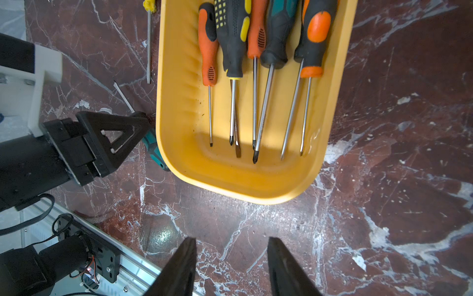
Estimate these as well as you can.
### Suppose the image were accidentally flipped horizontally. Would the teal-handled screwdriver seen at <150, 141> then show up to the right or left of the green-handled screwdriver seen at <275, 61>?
right

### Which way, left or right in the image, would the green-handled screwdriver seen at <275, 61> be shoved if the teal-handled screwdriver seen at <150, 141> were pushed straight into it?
right

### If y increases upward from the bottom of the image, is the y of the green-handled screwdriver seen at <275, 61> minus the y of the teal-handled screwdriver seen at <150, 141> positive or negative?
positive

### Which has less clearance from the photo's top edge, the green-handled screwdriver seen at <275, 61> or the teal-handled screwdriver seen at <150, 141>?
the green-handled screwdriver

